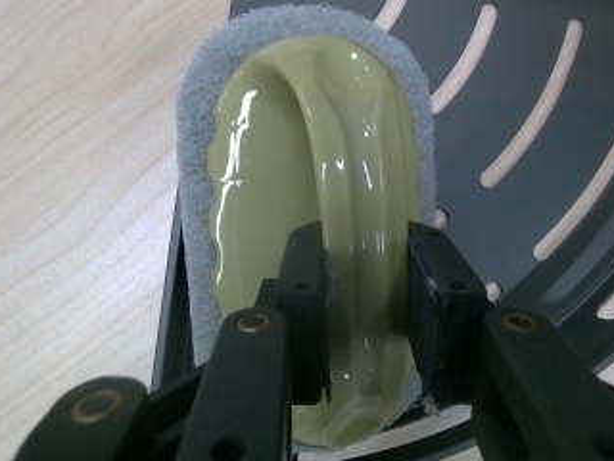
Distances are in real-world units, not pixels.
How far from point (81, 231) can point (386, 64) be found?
0.14m

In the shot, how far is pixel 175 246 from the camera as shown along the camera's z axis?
170 millimetres

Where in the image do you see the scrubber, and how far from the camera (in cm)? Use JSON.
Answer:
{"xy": [302, 173], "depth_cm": 10.1}

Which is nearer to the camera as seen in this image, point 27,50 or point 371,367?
point 371,367

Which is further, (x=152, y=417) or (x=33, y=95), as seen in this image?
(x=33, y=95)

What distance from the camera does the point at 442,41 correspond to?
17.7 cm

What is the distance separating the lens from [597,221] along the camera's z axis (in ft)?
0.59

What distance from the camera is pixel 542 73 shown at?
178 mm

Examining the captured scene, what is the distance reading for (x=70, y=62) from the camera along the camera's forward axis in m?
0.17

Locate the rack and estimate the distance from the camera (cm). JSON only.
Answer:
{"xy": [570, 123], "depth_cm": 17.9}

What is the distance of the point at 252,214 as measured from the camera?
10.3 centimetres

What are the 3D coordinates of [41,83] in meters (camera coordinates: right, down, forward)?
(-0.106, -0.059, 0.170)

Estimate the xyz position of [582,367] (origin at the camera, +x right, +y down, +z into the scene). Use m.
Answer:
(0.040, 0.020, 0.058)

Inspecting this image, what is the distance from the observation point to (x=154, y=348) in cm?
17.5

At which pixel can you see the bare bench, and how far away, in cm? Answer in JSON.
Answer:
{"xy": [43, 173], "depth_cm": 17.1}

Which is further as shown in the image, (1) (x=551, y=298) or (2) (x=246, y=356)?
(1) (x=551, y=298)

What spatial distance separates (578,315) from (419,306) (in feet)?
0.42

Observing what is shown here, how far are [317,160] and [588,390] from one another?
6.2cm

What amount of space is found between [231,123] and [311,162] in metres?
0.02

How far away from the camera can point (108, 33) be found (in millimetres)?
171
